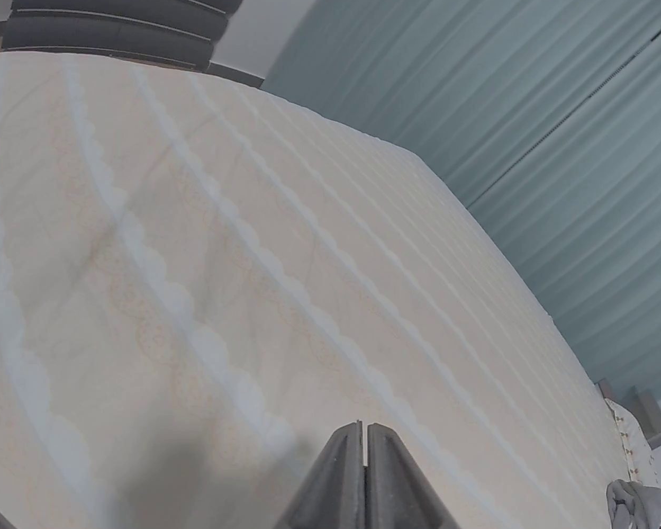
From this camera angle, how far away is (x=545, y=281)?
1.14 meters

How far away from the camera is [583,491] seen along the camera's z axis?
234 mm

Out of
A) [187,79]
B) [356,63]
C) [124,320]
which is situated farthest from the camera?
[356,63]

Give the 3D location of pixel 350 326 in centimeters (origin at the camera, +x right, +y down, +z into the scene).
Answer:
(1.4, 4.6, 20.0)

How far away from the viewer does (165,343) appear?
0.389ft

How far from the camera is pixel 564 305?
1.10m

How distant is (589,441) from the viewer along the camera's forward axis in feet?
1.23

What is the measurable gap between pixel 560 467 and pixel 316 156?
1.875ft

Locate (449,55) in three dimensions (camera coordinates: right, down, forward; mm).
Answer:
(576, -1110, 1165)

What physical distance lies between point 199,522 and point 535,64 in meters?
1.71

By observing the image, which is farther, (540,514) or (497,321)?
(497,321)

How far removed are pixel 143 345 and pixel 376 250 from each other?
24.2 cm

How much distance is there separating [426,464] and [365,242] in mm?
220

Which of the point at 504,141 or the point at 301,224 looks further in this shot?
the point at 504,141

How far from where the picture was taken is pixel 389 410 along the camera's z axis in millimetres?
167

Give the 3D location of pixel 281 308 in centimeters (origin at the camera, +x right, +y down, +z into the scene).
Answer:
(-3.2, 2.8, 17.5)

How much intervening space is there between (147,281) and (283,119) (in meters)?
0.37

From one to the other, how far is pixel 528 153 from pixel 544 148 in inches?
3.31

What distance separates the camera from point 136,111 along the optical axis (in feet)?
0.70

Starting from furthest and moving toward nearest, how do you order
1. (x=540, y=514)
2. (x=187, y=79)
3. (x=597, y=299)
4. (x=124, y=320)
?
(x=597, y=299)
(x=187, y=79)
(x=540, y=514)
(x=124, y=320)

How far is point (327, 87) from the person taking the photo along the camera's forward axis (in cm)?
161.0

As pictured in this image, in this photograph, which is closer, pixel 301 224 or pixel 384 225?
pixel 301 224

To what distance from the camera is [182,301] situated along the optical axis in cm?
13.8
